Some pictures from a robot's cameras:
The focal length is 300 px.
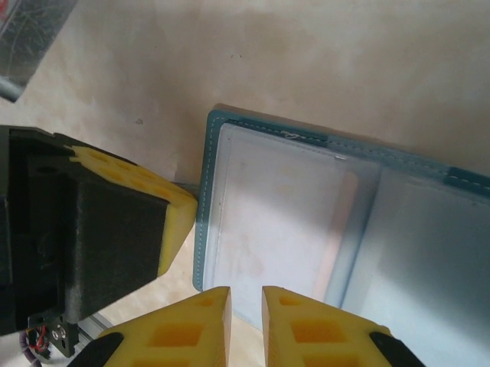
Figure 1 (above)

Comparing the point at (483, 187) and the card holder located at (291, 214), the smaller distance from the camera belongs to the point at (483, 187).
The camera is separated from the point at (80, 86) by 19.8 centimetres.
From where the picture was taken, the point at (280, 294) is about 8.2 centimetres away.
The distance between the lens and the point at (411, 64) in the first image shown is 9.9 centimetres.
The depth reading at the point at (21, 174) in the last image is 10.7 centimetres.
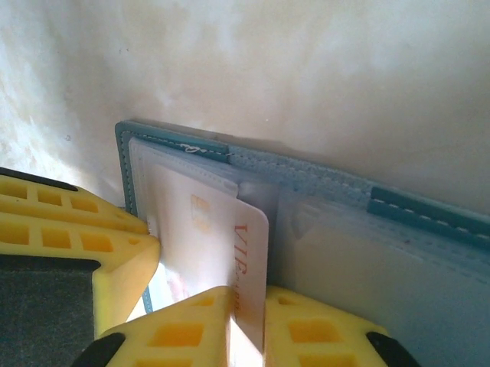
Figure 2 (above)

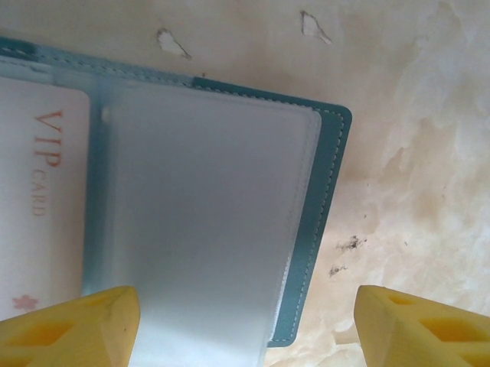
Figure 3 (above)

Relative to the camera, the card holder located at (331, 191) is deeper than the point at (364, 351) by 4.7 centimetres.
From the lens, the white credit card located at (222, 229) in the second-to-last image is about 8.8 centimetres away.
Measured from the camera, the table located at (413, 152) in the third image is 14.9 centimetres away.
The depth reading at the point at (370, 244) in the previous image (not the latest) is 7.1 centimetres.
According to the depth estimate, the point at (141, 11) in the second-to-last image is 9.5 centimetres from the camera.
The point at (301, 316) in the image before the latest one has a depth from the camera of 7.0 centimetres.
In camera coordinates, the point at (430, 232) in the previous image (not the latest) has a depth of 6.3 centimetres.
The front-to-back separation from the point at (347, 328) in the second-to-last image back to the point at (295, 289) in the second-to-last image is 2.3 centimetres.
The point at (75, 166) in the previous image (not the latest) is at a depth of 16.5 centimetres.
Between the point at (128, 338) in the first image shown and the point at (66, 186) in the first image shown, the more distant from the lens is the point at (66, 186) in the first image shown.
